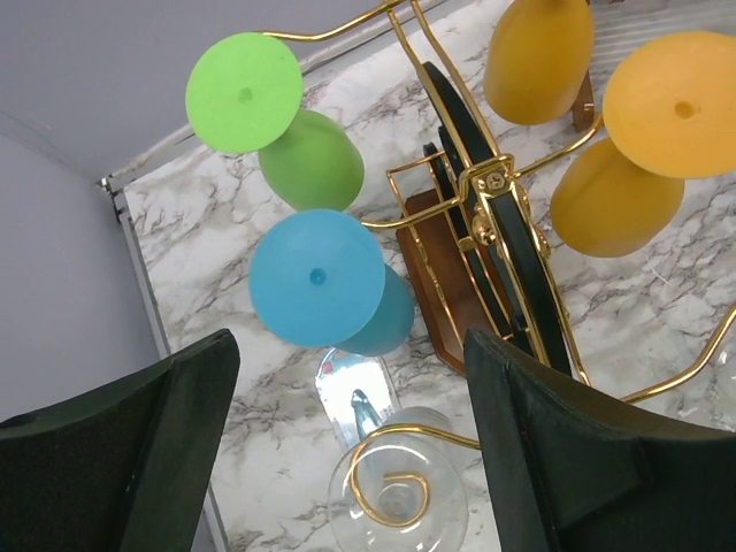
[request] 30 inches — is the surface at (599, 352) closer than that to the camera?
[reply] yes
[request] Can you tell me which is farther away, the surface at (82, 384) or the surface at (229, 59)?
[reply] The farther one is the surface at (82, 384).
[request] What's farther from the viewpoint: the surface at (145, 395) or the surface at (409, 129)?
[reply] The surface at (409, 129) is further.
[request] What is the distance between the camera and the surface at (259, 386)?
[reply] 20.3 inches.
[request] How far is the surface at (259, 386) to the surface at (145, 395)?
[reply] Roughly 17.5 inches in a straight line.
